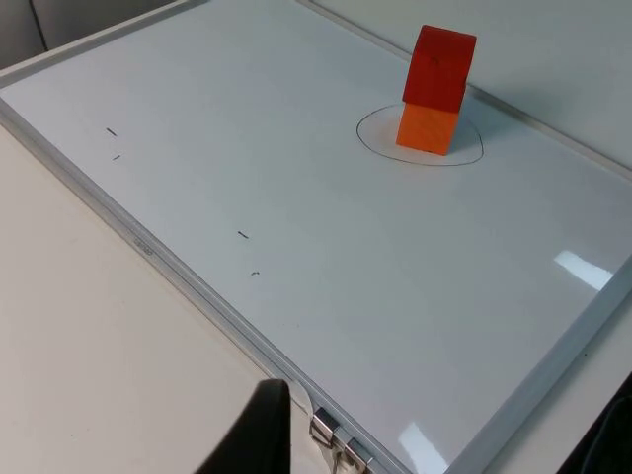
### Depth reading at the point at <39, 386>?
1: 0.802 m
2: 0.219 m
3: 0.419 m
3

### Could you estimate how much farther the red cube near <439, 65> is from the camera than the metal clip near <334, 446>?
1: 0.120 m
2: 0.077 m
1

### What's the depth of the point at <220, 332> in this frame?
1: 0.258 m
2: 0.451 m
2

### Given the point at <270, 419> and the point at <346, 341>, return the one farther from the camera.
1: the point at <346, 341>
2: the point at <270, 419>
1

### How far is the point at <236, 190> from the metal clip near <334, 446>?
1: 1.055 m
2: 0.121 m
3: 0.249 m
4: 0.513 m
3

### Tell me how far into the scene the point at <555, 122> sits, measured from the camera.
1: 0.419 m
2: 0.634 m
2

